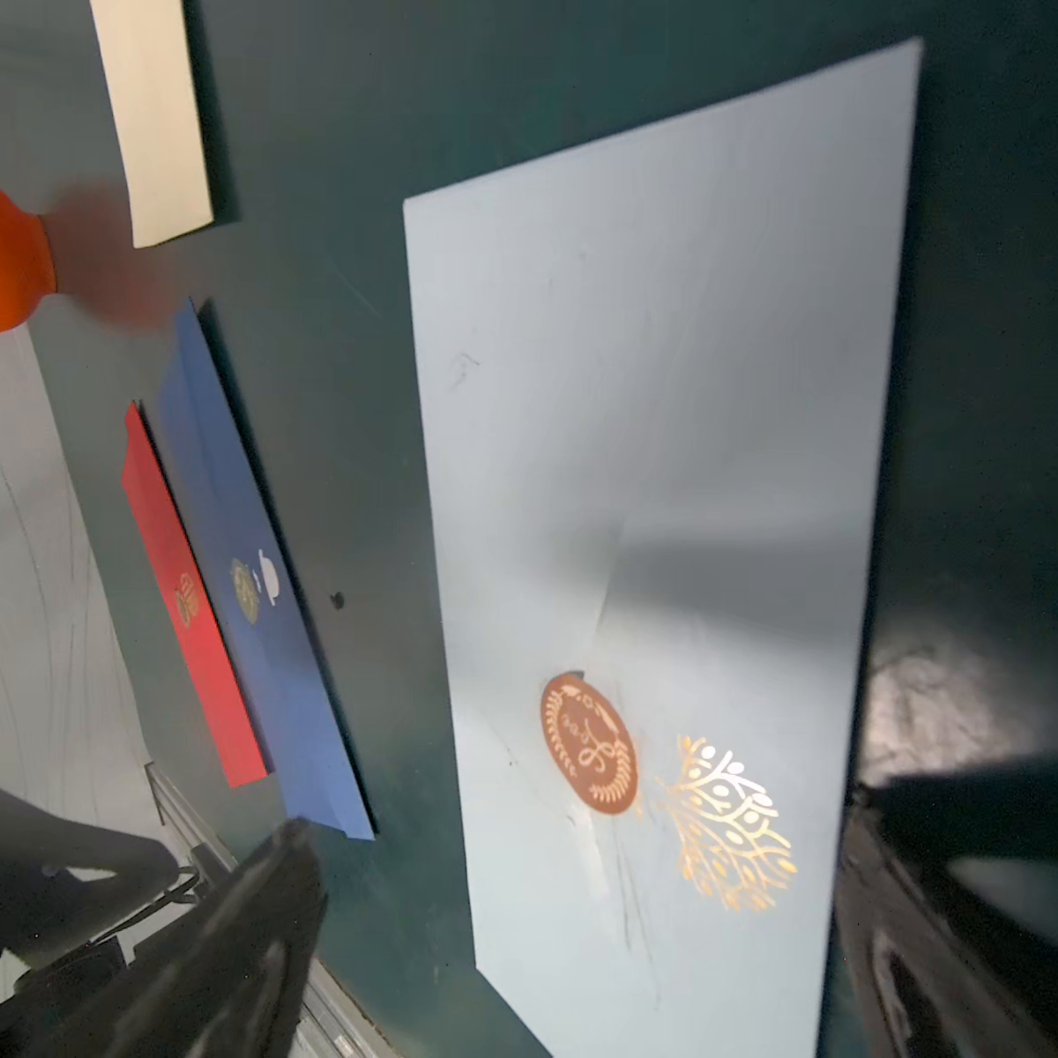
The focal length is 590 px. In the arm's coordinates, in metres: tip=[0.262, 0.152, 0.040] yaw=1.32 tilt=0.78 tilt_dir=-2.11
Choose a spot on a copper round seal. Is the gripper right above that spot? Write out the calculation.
Copper round seal: at (590, 743)
Spot straight below the gripper: (680, 762)
Gap right in the image ≈ -0.023 m
Gap up in the image ≈ -0.007 m, ignoring height (the point only appears above the landing spot because of the viewpoint)
Image right, in the arm's axes = (cos(yaw), sin(yaw)) = (cos(1.32), sin(1.32)) = (0.248, 0.969)
Image up, in the arm's axes = (-sin(yaw), cos(yaw)) = (-0.969, 0.248)
Move = gap right · image right + gap up · image up = -0.023 · (0.248, 0.969) + (-0.007) · (-0.969, 0.248) = (0.001, -0.024) m
Target = tip + move = (0.262, 0.152) + (0.001, -0.024) = (0.263, 0.128) m
Distance to move = √(0.001² + (-0.024)²) = 0.024 m
Lined up (within 0.02 m)? 0.024 ≥ 0.02, so no
